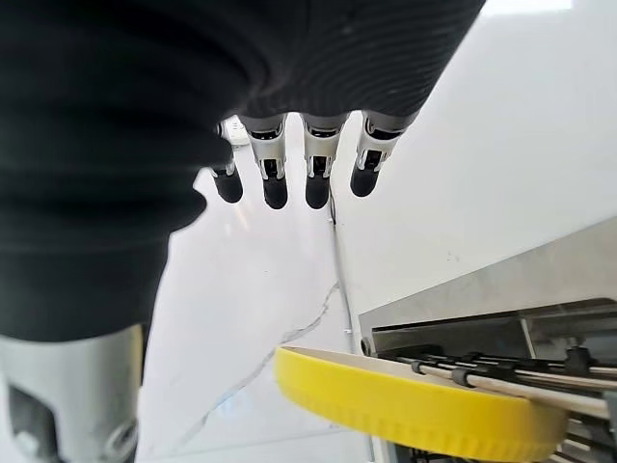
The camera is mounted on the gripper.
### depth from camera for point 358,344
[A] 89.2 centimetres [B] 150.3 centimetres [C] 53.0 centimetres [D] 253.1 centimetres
C

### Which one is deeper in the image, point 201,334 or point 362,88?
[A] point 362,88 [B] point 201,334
B

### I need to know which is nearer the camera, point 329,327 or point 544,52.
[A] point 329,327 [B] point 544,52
B

